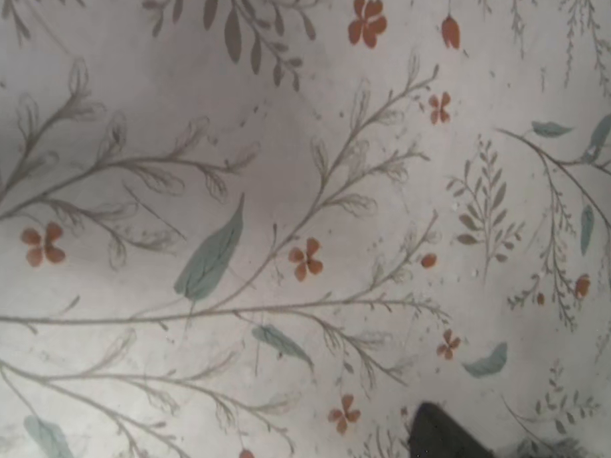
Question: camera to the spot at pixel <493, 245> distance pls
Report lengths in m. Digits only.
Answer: 0.216

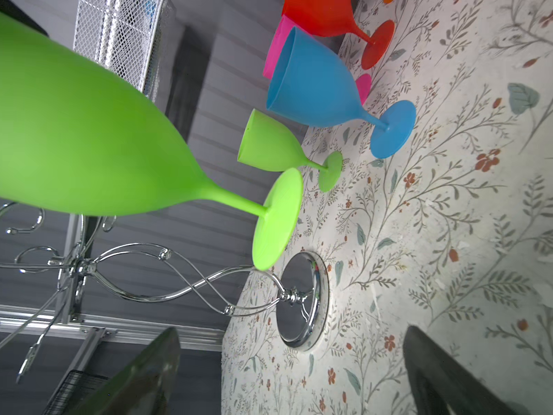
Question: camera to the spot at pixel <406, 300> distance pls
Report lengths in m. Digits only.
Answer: 0.221

